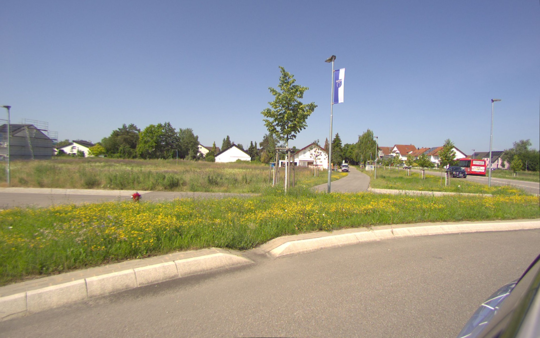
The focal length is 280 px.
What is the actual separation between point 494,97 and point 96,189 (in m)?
28.8

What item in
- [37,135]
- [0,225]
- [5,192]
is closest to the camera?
[0,225]

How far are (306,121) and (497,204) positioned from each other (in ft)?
20.2

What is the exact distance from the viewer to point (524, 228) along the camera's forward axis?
273 inches

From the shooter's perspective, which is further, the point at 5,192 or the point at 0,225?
the point at 5,192

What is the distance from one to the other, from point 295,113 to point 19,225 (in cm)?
800

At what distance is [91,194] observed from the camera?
15790 millimetres

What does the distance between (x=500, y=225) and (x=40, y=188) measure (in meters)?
23.0

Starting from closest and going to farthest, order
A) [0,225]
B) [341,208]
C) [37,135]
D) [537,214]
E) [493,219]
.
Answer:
[0,225], [341,208], [493,219], [537,214], [37,135]

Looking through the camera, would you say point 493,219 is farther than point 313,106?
No

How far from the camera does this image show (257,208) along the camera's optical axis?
7594 mm

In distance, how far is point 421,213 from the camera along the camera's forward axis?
23.6 feet

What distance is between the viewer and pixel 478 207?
7.73 metres

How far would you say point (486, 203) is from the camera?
28.0 ft

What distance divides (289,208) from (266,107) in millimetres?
3954

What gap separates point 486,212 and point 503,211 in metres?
0.61

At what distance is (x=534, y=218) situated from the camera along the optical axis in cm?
773

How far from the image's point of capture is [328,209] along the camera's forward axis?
22.7 ft

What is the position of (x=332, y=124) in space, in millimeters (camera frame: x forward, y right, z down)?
(12917, 3042, -1859)

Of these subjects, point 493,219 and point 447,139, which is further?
point 447,139

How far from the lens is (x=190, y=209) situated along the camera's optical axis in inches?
252

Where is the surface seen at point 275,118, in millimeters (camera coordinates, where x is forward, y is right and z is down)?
(9708, 315, -1570)

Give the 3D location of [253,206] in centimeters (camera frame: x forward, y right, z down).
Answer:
(729, -33, 102)
